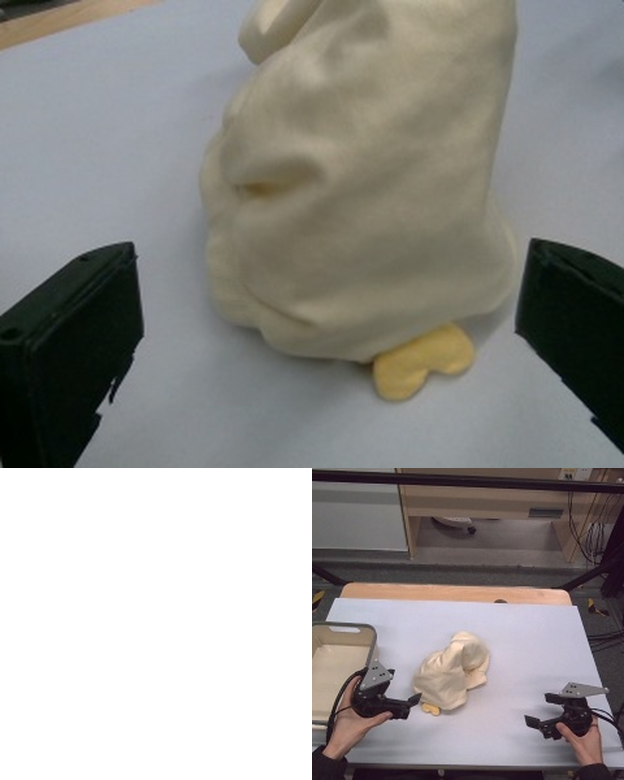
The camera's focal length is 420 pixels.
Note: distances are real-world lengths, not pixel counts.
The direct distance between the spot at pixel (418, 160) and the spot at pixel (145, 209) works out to 0.162 m.
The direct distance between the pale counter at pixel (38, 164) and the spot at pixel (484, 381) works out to 0.272 m.
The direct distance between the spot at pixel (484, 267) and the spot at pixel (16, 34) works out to 0.444 m.
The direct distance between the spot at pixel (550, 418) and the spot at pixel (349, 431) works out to 0.084 m.
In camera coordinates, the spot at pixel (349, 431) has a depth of 0.170 m.
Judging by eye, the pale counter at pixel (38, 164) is 0.248 m from the camera.
